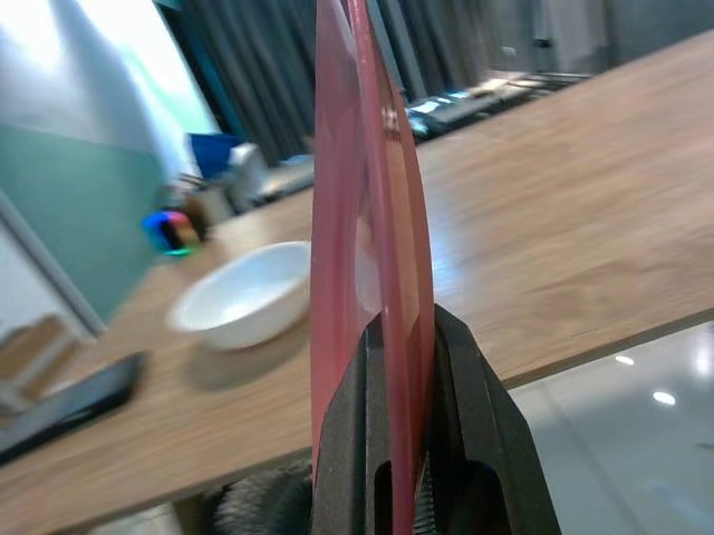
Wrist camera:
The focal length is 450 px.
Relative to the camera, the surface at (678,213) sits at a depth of 12.8 in.
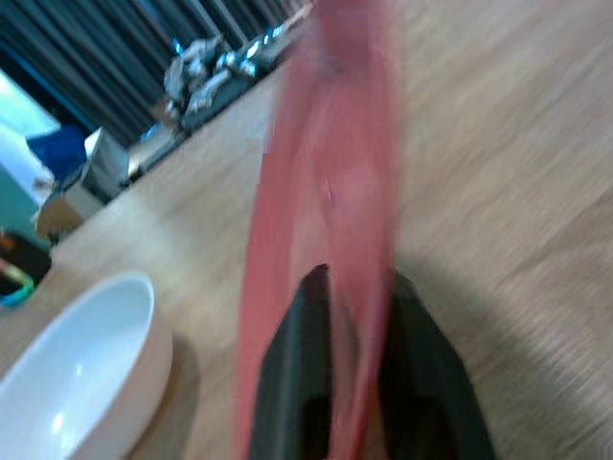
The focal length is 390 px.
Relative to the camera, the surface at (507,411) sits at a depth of 4.7 in.
